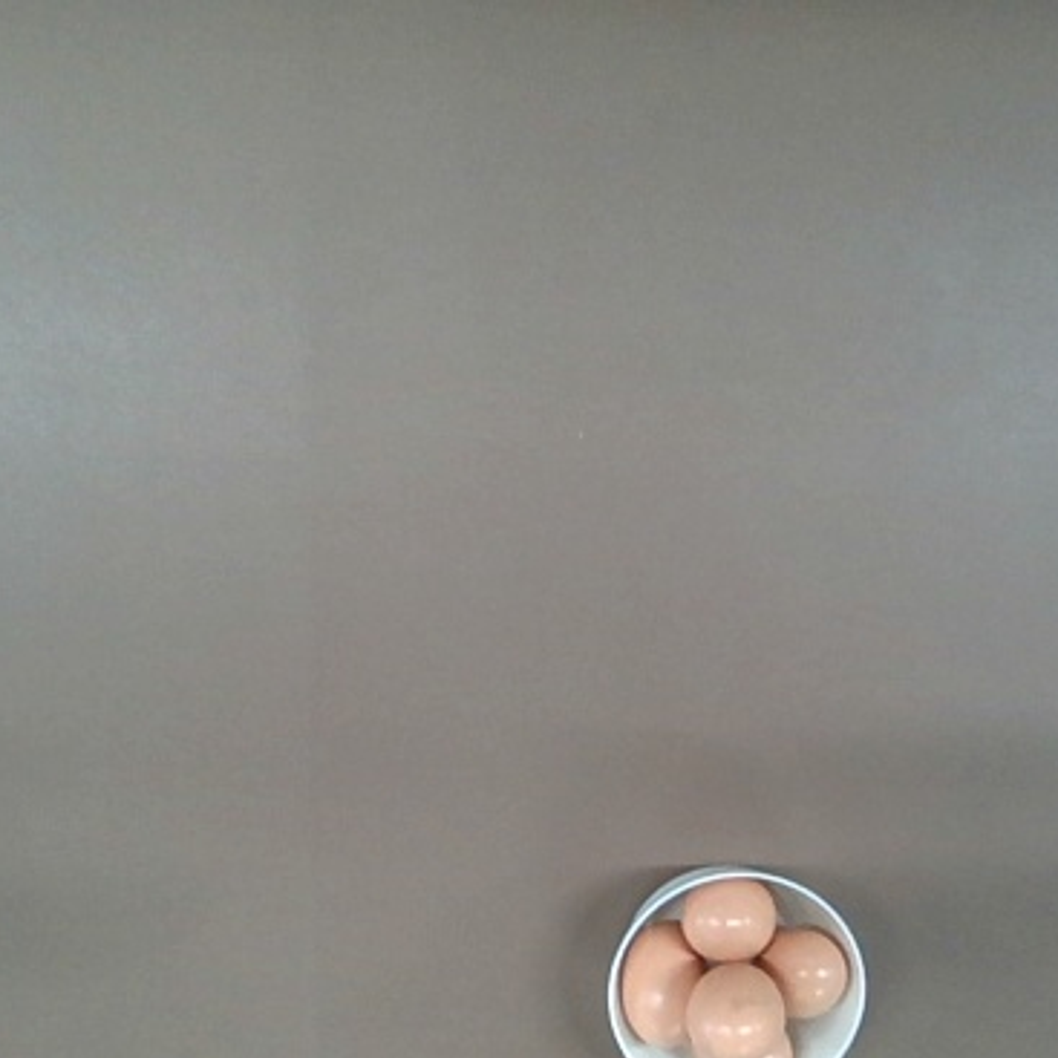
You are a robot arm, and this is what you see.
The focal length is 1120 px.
Input: How wide must the gripper open to fit around the orange-brown egg at x=802, y=958?
A) 33 millimetres
B) 60 millimetres
Output: A
Input: Say how far the bowl at x=823, y=1039 is from the orange-brown egg at x=802, y=958.
A) 43 millimetres
B) 23 millimetres
Output: A
